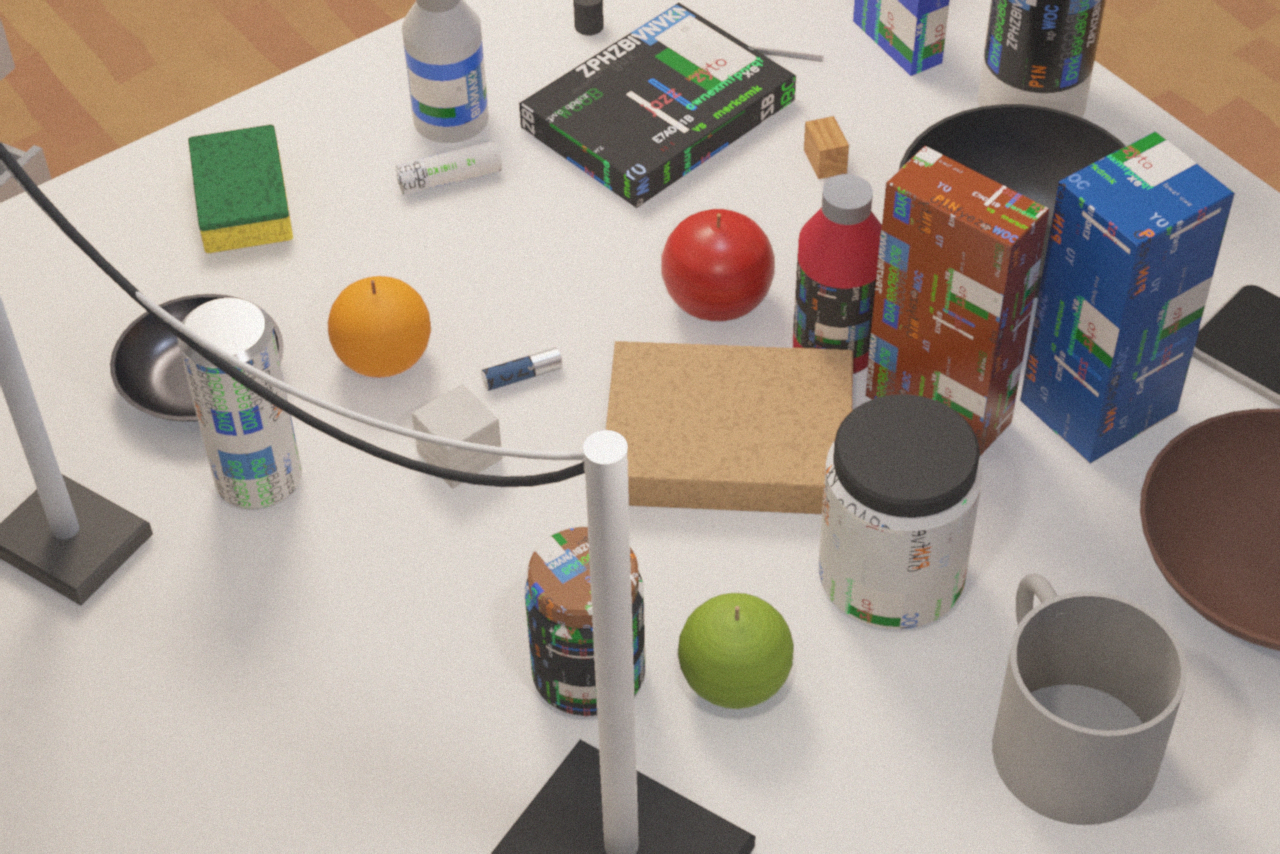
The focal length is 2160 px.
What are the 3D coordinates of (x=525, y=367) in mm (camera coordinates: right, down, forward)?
(-72, -37, 1349)

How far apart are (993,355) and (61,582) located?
1.812ft

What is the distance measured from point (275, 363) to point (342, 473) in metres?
0.112

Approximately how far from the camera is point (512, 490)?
4.267 feet

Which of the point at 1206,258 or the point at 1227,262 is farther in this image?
the point at 1227,262

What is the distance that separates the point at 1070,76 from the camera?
1.465 meters

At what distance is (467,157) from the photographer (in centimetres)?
146.7

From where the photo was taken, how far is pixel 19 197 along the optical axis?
4.845 feet

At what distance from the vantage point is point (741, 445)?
4.217 ft

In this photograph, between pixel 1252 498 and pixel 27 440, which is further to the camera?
pixel 1252 498

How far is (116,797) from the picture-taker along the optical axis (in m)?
1.164

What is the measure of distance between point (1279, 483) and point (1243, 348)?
4.40 inches

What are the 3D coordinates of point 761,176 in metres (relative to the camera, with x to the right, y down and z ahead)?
(0.083, -0.172, 1.480)

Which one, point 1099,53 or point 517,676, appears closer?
point 517,676

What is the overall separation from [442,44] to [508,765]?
520 millimetres

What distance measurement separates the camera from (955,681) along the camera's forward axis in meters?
1.206

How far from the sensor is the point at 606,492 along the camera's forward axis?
890 mm
